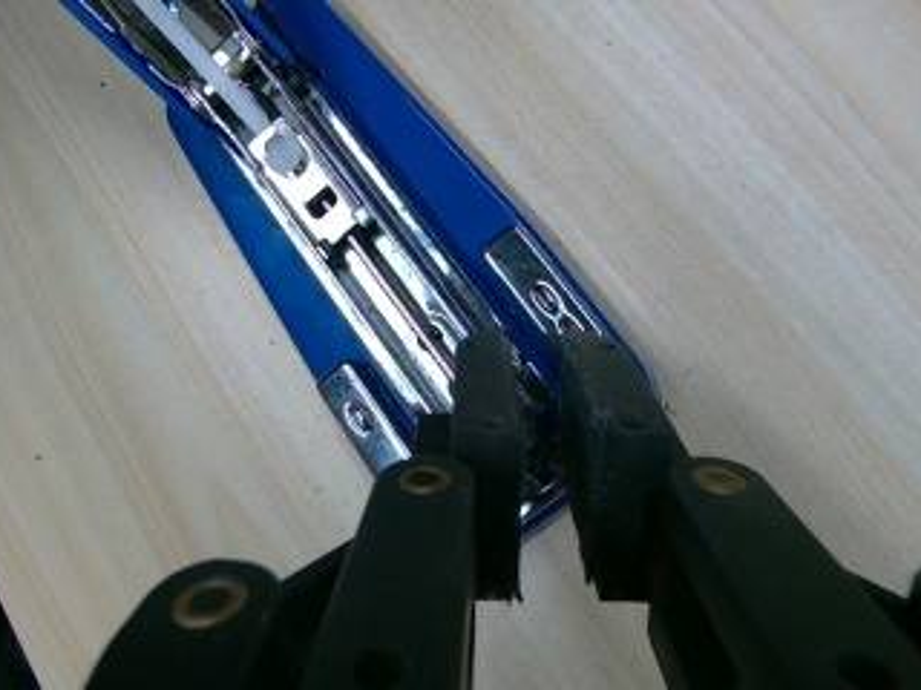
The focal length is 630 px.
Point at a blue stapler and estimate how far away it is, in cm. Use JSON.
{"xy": [401, 263], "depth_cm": 13.7}
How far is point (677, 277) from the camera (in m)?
0.132
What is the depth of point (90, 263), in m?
0.162
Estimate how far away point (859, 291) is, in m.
0.125
